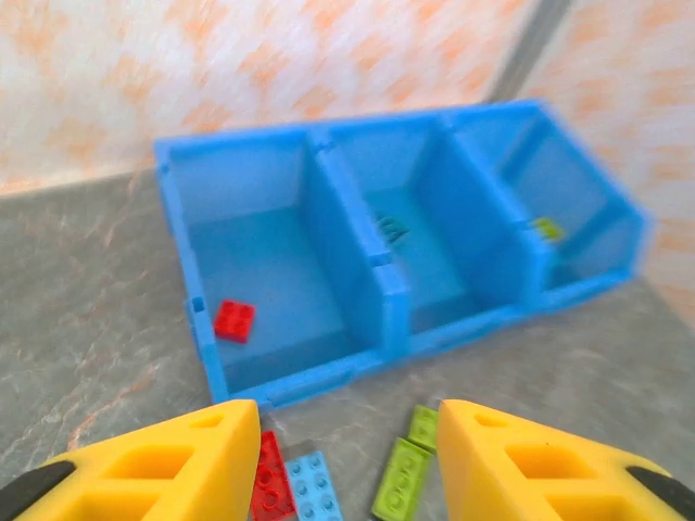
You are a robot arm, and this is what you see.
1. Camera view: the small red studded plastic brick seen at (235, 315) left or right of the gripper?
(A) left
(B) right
A
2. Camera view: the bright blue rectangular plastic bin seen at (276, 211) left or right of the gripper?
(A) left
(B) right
A
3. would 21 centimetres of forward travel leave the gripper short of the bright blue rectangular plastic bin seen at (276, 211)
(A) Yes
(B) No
A
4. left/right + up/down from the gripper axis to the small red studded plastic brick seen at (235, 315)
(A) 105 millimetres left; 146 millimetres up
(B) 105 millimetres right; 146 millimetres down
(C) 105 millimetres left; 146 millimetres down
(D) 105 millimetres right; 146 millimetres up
C
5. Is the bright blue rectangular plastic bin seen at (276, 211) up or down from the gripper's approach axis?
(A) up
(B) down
B
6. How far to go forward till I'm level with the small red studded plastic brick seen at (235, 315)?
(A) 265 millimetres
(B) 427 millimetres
A
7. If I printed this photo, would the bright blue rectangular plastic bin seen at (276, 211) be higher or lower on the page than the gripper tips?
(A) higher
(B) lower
A
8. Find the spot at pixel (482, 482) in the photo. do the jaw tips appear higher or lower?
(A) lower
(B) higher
B
